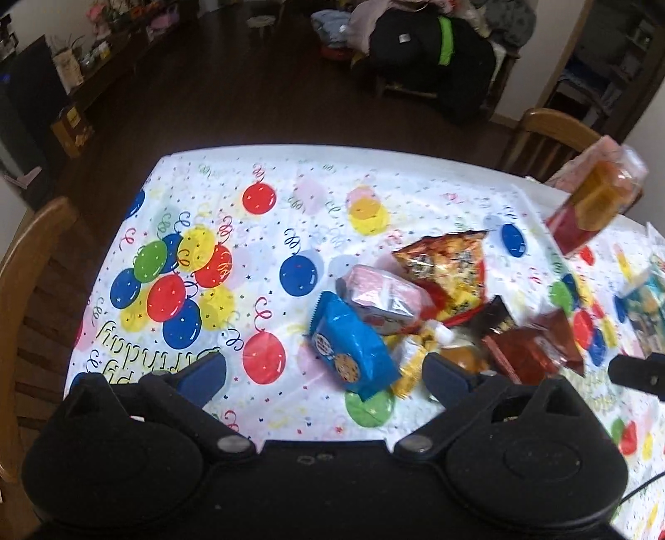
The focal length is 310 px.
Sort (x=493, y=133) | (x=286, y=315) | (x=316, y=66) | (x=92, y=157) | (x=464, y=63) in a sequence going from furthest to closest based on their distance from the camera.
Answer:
1. (x=316, y=66)
2. (x=493, y=133)
3. (x=92, y=157)
4. (x=464, y=63)
5. (x=286, y=315)

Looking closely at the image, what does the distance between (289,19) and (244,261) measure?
3.393 metres

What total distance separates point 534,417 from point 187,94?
2.256 m

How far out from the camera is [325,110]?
1545 mm

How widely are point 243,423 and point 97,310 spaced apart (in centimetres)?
20.6

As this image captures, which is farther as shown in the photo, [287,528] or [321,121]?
[321,121]

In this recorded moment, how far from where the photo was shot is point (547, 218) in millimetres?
354

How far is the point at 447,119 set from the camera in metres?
1.583

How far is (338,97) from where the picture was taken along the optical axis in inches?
63.44

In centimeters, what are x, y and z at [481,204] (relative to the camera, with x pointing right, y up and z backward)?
(20.7, 10.5, -36.9)

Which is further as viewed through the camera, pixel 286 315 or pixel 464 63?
pixel 464 63

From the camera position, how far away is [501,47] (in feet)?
3.753

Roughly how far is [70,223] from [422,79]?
173.7 centimetres

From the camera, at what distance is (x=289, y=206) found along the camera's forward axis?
0.346 metres

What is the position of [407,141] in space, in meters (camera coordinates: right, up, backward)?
(0.423, 0.737, -1.461)

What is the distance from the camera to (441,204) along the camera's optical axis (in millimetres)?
361

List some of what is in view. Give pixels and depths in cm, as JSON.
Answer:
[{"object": "blue cookie pack", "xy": [353, 345], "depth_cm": 22.8}, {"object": "orange-red chip bag", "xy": [449, 266], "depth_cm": 25.4}, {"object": "pink packet", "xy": [374, 295], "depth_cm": 23.3}, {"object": "balloon tablecloth", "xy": [200, 216], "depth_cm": 33.4}]

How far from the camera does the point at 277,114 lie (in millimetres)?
1516
